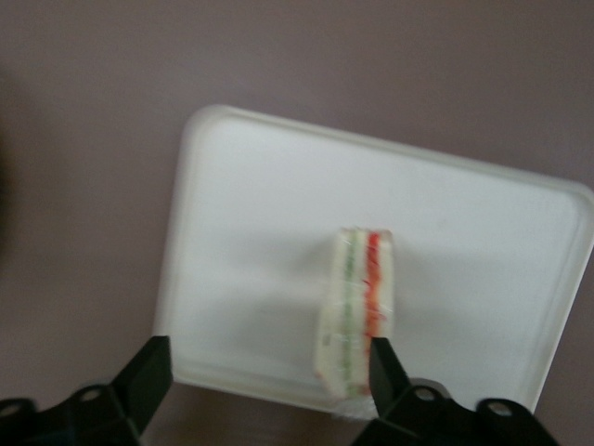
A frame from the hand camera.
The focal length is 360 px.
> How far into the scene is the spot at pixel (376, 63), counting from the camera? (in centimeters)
31
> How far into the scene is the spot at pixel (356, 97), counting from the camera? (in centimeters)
31
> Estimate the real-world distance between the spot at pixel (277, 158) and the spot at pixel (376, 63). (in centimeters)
12
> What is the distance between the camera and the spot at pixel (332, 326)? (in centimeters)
34
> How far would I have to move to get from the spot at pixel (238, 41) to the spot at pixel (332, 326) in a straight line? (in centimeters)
27
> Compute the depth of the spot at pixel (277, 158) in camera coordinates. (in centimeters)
32
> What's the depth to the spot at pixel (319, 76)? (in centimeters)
31
